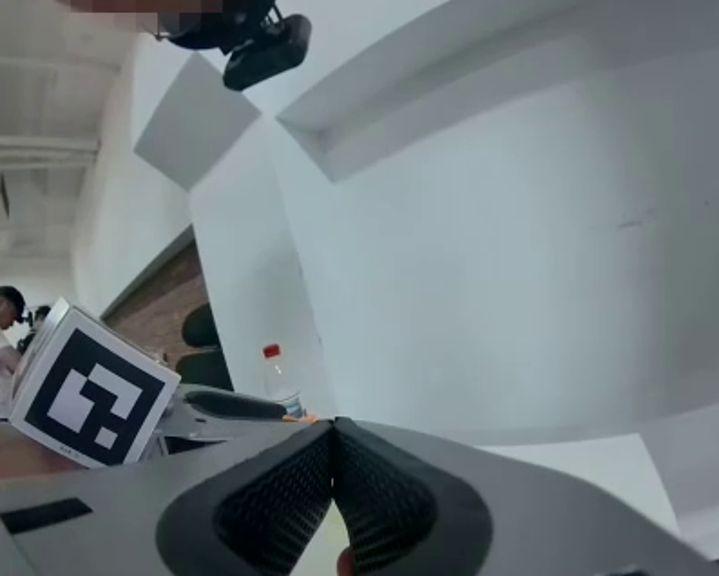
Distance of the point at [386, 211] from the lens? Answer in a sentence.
In camera coordinates, the point at [386, 211] has a depth of 58.2 cm.
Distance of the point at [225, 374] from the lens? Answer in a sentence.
In camera coordinates, the point at [225, 374] has a depth of 88.1 cm.
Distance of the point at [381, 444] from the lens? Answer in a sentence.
In camera coordinates, the point at [381, 444] has a depth of 8.9 cm.
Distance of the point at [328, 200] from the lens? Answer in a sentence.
In camera coordinates, the point at [328, 200] has a depth of 60.7 cm.
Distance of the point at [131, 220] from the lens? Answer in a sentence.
In camera coordinates, the point at [131, 220] has a depth of 111.6 cm.
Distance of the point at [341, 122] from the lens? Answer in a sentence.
In camera coordinates, the point at [341, 122] has a depth of 59.6 cm.
